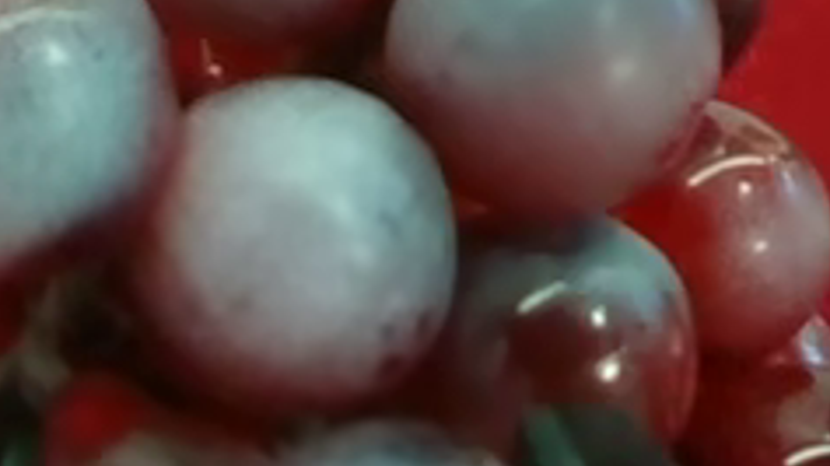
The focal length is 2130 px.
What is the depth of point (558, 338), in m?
0.113
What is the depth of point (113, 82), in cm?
10.7
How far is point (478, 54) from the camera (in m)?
0.114
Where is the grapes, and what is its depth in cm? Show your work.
Position in the image: (215, 169)
Endpoints: (245, 404), (362, 92)
Apparent size = √((362 - 245)² + (404 - 92)²) = 333 px
Actual size ≈ 1.8 cm
Depth = focal length × actual size / apparent size = 2130 × 1.8 / 333 = 11.5 cm
